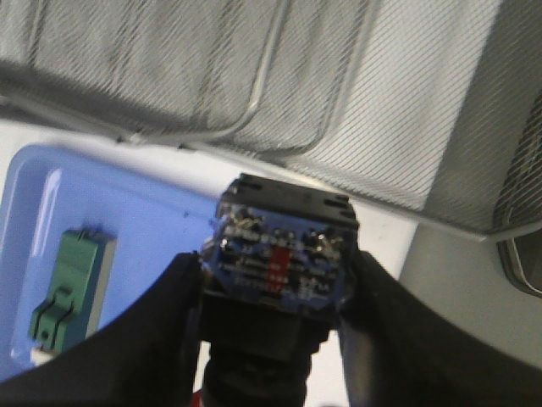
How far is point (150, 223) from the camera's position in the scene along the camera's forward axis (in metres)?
0.413

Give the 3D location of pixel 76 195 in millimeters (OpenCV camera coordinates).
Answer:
(-204, 11, 437)

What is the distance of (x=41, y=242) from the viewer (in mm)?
449

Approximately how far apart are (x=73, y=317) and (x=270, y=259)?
0.357 meters

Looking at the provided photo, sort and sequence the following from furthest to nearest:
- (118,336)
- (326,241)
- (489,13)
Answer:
(489,13) > (326,241) > (118,336)

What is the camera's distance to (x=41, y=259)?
0.452 m

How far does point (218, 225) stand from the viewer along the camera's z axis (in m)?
0.108

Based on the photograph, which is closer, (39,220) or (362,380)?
(362,380)

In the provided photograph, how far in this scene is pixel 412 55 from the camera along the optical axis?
0.337 metres

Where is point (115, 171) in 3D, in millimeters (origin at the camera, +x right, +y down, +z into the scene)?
(-147, -12, 392)

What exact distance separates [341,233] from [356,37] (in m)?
0.278

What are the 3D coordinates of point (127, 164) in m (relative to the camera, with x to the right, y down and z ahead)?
(-0.146, -0.021, 0.421)

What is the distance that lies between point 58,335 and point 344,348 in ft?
1.215

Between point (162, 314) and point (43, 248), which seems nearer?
point (162, 314)

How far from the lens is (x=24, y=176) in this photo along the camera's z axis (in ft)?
1.384

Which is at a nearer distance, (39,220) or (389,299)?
(389,299)

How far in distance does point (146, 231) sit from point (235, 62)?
8.08 inches

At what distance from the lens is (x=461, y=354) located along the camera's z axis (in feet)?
0.228

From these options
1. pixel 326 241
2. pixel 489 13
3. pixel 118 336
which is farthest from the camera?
pixel 489 13

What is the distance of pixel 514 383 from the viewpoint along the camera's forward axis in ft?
0.202

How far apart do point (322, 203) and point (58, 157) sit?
0.371 meters

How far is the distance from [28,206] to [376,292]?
17.17 inches

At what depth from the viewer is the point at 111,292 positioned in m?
0.428
